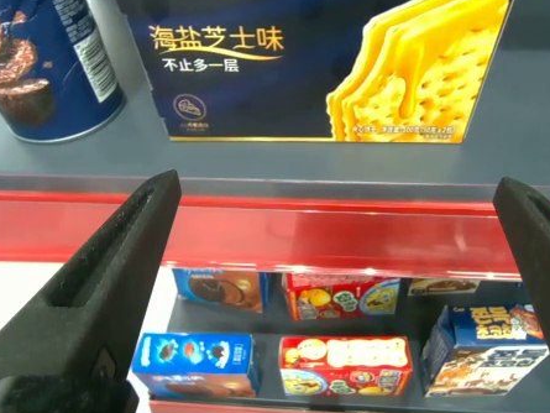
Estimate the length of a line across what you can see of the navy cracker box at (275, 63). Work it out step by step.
Physical size ≈ 15.5 cm
Endpoints: (143, 63), (488, 63)
Size in pixels = 488 - 143 = 345 px
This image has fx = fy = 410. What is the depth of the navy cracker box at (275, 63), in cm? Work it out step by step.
Distance = focal length * physical size / size in pixels = 410 * 15.5 / 345 = 18.4 cm
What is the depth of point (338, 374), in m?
0.459
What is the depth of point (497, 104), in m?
0.236
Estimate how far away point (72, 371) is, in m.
0.068
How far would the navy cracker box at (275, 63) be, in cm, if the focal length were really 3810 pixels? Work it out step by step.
Distance = focal length * physical size / size in pixels = 3810 * 15.5 / 345 = 171.2 cm
